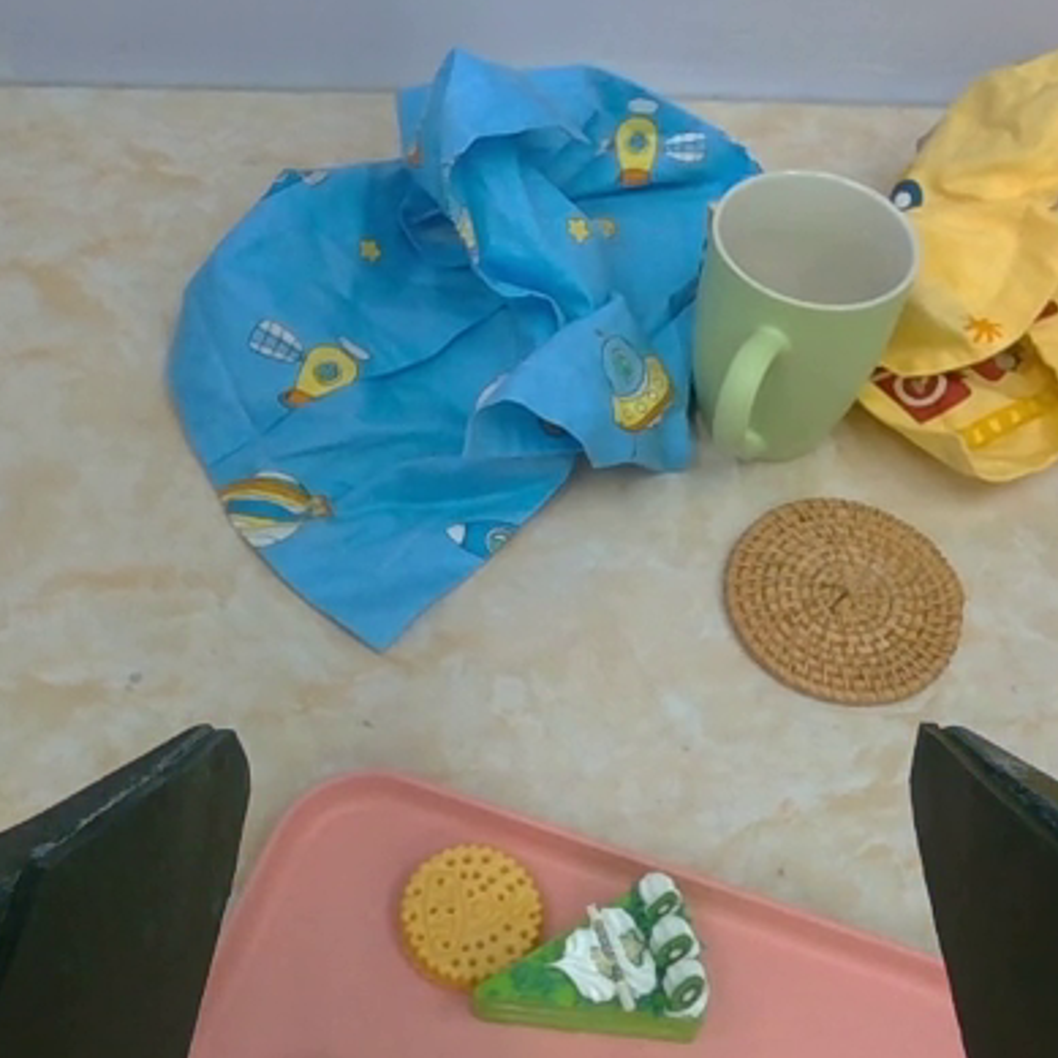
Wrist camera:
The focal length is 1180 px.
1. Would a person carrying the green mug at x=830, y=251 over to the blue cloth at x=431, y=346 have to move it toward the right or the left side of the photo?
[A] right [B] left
[B]
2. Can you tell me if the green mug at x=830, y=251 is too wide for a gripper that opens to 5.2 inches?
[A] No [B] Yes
[A]
